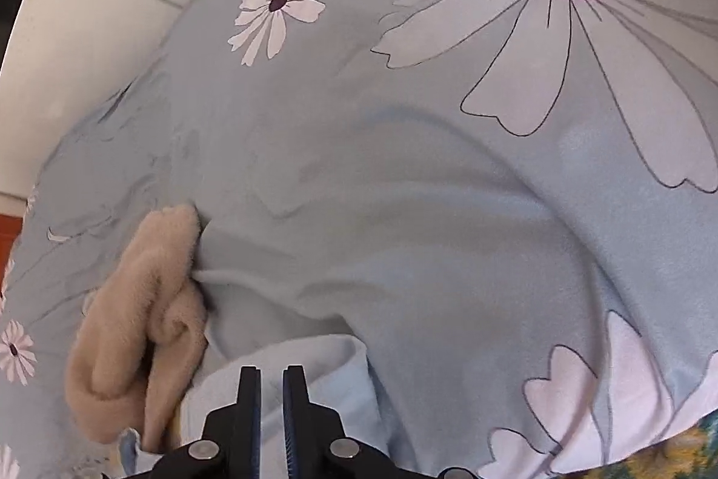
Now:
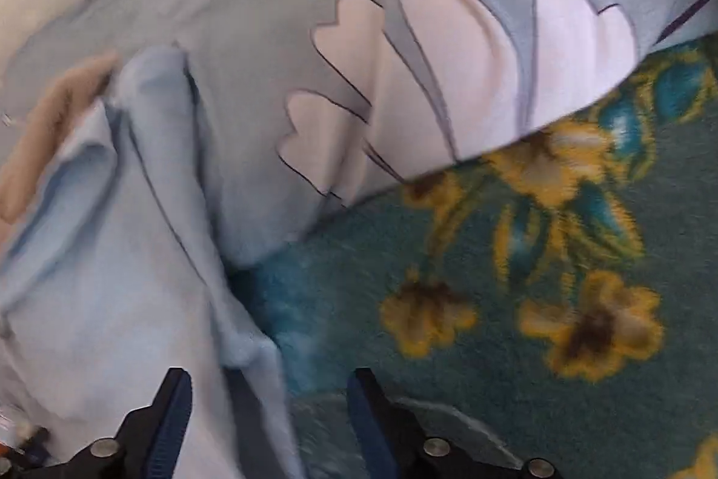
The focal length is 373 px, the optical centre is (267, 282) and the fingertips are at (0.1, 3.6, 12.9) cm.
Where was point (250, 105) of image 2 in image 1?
[454, 431]
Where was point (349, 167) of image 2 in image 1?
[531, 478]
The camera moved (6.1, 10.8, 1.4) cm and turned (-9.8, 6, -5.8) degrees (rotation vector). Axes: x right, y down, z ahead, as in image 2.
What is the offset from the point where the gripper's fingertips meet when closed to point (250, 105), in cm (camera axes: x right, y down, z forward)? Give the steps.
In image 1: (454, 431)
Lens distortion: too large to triangulate
Depth by eye ≈ 12.7 cm
Right of the camera ≈ -0.6 cm
Down from the camera ≈ -6.6 cm
From the fingertips = (right, down, depth) - fingertips = (-0.6, -6.6, 12.7) - (0.1, 3.6, 12.9) = (-0.7, -10.2, -0.2) cm
Would closing now pinch that exact spot? no
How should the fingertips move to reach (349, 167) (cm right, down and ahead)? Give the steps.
In image 1: (531, 478)
Lens distortion: too large to triangulate
Depth by eye ≈ 11.7 cm
Right of the camera ≈ 2.7 cm
Down from the camera ≈ -3.8 cm
From the fingertips = (right, down, depth) - fingertips = (2.7, -3.8, 11.7) - (0.1, 3.6, 12.9) = (2.6, -7.4, -1.2) cm
Would closing now pinch that exact spot? no
